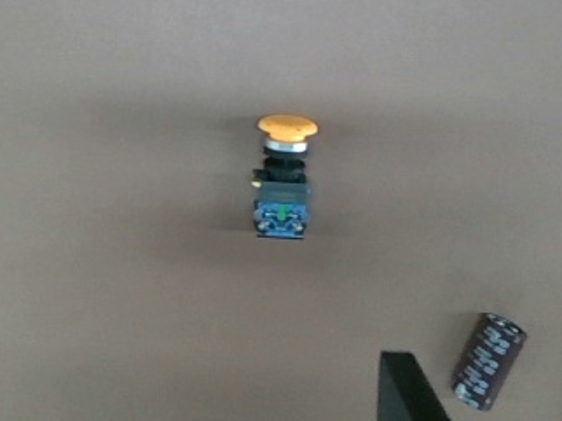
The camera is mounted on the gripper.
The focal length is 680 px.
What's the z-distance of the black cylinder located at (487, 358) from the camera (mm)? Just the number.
467

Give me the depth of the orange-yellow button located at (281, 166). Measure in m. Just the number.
0.452

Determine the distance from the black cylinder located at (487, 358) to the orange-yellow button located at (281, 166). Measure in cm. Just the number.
19.8

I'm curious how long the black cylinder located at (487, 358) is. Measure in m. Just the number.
0.066

